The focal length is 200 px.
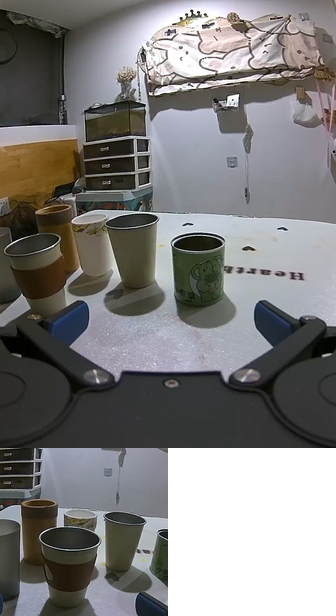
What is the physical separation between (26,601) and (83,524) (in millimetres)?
169

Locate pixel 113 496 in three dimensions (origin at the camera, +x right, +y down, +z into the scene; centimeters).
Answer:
(20.8, -25.1, 138.8)

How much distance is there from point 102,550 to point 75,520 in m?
0.14

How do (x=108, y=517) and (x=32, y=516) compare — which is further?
(x=108, y=517)

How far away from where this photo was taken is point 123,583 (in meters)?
0.35

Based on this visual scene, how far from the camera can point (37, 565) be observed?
391 mm

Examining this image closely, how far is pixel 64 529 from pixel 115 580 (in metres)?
0.14

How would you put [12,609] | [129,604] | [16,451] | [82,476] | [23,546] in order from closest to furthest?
[12,609], [129,604], [23,546], [16,451], [82,476]

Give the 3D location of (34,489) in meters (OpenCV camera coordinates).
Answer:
(-0.311, -0.272, 1.243)

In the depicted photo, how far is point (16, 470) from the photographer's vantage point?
3.813ft

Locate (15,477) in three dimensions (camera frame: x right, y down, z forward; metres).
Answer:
(-0.418, -0.347, 1.174)

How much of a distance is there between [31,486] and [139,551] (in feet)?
2.97

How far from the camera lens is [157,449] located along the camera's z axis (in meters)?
1.24

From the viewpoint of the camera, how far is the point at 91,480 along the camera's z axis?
136.7 centimetres

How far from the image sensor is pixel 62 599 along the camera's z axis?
0.28 meters

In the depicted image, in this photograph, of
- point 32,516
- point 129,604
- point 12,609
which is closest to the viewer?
point 12,609

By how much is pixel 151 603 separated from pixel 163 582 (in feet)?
0.92

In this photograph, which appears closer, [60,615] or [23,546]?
[60,615]

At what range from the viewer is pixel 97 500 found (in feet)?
4.62

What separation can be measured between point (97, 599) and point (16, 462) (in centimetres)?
108.7

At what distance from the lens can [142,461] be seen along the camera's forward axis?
1279 millimetres

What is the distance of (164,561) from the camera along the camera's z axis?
1.200ft

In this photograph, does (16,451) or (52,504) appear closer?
(52,504)
